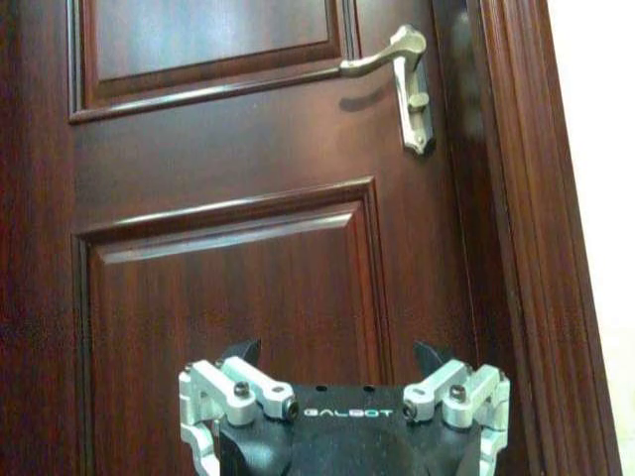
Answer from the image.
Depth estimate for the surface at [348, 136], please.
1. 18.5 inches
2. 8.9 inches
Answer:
1
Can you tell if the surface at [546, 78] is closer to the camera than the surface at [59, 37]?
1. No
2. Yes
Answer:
2
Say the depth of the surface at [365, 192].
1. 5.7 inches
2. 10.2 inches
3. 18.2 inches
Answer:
3
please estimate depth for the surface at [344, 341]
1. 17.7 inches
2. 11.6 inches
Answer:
1
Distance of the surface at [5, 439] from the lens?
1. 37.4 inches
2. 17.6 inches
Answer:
2
